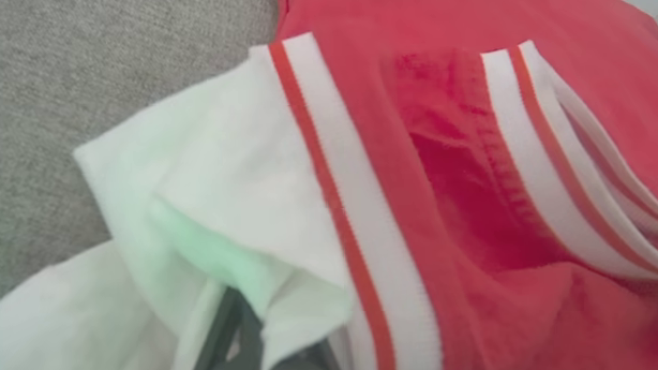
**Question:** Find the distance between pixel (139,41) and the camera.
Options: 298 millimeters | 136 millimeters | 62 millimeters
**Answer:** 136 millimeters

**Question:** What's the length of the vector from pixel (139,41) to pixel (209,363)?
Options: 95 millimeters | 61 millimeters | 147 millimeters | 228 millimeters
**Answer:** 95 millimeters

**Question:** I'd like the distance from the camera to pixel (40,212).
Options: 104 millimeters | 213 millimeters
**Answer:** 104 millimeters

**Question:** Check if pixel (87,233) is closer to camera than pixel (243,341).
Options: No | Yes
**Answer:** No

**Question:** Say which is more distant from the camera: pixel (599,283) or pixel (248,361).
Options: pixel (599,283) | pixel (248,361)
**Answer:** pixel (599,283)

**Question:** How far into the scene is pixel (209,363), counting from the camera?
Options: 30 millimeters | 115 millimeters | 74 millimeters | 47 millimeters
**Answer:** 74 millimeters

